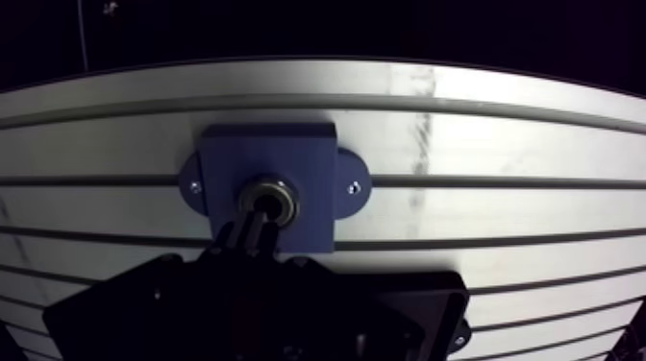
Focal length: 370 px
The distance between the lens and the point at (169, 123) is 0.211 metres.
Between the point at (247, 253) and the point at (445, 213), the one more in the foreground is the point at (247, 253).
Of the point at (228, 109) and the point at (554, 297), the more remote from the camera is the point at (554, 297).
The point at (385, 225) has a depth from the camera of 0.243 metres.
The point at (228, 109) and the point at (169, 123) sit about 0.039 metres from each other.
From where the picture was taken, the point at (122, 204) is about 0.237 metres away.
